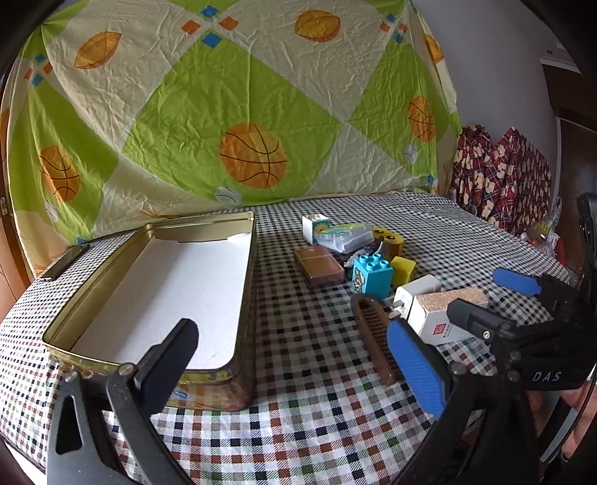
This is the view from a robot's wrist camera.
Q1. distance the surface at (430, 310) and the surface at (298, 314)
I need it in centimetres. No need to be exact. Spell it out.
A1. Twelve centimetres

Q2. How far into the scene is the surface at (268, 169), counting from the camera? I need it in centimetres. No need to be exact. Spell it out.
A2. Fifty centimetres

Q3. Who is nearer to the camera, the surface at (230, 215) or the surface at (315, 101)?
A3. The surface at (230, 215)

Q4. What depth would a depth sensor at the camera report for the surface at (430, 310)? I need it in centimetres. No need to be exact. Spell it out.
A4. Fifteen centimetres

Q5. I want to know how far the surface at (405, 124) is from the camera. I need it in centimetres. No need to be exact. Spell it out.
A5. Fifty-five centimetres

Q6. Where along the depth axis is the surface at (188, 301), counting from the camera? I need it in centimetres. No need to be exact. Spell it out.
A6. Twenty-three centimetres

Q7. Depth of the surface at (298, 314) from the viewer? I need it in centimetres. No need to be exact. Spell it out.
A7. Twenty-two centimetres

